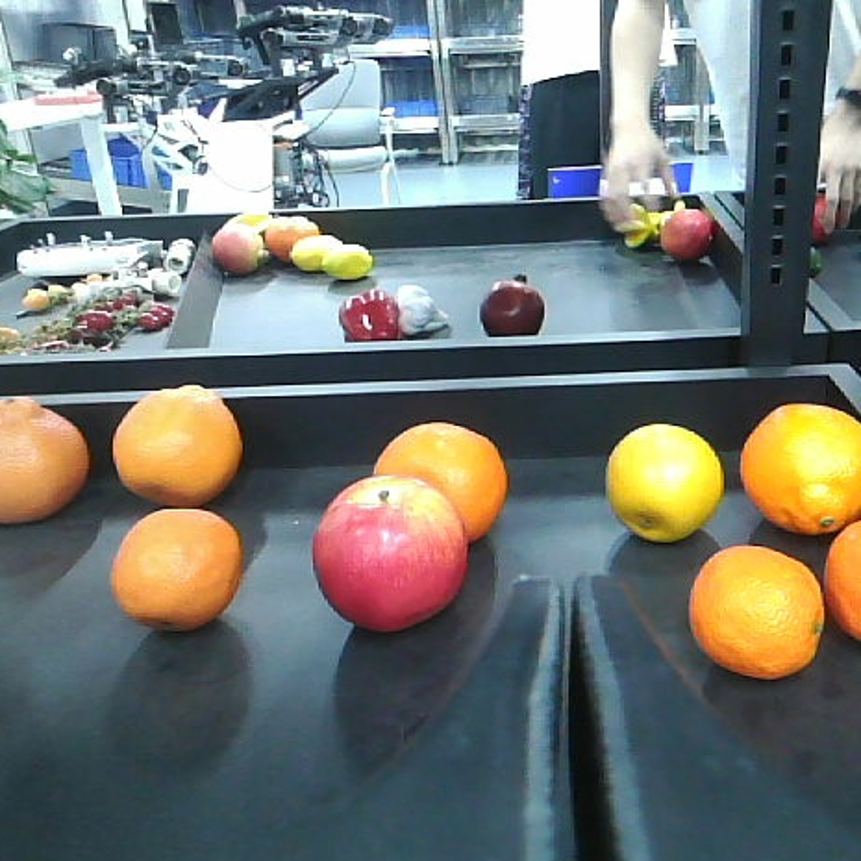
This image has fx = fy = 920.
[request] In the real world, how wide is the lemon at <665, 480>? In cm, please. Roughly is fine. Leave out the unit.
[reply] 8
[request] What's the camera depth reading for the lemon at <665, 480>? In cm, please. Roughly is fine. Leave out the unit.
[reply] 63
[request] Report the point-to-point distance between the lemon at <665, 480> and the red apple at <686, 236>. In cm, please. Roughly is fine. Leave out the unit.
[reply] 79
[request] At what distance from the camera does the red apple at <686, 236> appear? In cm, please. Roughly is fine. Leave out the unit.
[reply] 135
